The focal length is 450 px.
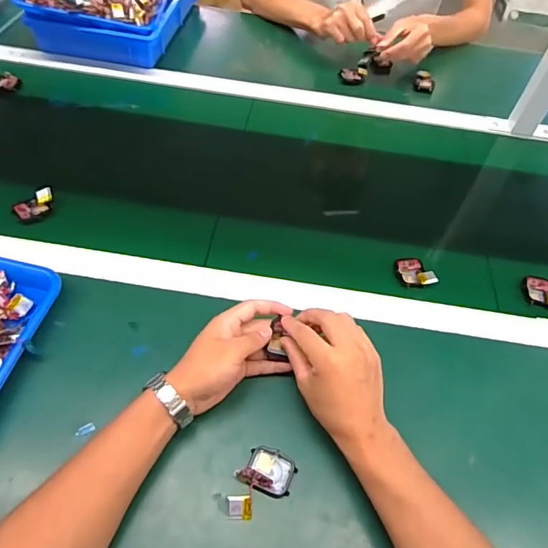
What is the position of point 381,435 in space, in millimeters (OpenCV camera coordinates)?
(97, 146, 402)

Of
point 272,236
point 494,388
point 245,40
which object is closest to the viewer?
point 494,388

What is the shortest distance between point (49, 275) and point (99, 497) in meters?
0.258

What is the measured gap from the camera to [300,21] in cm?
89.1

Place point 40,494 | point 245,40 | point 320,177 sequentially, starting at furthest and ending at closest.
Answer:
1. point 320,177
2. point 245,40
3. point 40,494

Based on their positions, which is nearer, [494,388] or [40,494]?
[40,494]

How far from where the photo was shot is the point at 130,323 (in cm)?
52.0

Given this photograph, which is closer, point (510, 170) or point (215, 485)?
point (215, 485)

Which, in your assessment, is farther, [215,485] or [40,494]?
[215,485]

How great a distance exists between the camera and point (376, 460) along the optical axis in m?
0.392

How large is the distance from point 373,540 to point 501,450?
191mm

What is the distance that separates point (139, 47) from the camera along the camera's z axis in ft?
2.630

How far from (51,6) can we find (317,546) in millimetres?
876

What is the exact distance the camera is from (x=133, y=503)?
413mm

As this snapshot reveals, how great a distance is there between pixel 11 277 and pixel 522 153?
84.9cm

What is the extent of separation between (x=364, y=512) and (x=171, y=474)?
0.186 metres

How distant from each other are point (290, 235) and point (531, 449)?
15.68 inches

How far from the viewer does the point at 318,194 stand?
1.270 m

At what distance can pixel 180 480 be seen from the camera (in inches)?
16.86

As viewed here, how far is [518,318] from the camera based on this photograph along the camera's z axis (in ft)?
1.861

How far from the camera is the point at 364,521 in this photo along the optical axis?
16.23 inches

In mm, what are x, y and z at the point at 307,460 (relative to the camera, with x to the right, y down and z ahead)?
(33, 186, 443)

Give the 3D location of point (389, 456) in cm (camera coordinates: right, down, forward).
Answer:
(10.2, 16.1, 39.2)
